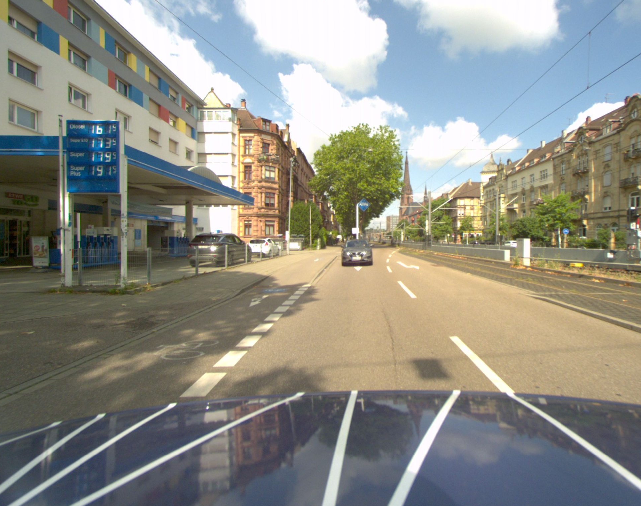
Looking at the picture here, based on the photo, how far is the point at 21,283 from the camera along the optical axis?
38.7 ft

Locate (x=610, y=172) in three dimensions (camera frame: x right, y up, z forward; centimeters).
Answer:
(4076, 1128, 3747)

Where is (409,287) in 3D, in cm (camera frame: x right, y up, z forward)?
(300, -113, 973)

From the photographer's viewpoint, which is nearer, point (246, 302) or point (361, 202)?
point (246, 302)

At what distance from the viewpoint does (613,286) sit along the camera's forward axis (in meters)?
8.56

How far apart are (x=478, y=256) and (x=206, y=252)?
691 inches

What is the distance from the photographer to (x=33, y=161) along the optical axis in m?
12.1

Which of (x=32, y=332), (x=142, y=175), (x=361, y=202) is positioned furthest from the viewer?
(x=361, y=202)

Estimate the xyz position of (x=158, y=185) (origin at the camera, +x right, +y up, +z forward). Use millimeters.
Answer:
(-8443, 3656, 17142)

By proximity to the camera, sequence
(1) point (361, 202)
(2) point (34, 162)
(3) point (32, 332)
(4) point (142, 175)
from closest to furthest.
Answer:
1. (3) point (32, 332)
2. (2) point (34, 162)
3. (4) point (142, 175)
4. (1) point (361, 202)

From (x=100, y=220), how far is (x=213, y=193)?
39.6ft

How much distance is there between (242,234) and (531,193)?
182 ft

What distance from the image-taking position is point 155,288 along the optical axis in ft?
30.9

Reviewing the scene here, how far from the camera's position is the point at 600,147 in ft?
127

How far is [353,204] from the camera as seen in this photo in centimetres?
5481

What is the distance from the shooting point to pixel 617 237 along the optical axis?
104 ft

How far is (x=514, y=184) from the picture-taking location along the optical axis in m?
62.2

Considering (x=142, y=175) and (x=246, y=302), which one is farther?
(x=142, y=175)

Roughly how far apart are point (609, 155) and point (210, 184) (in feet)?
169

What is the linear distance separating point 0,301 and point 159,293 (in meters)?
3.18

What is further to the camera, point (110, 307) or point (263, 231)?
point (263, 231)

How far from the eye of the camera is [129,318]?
682 centimetres

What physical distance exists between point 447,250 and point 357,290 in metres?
20.6
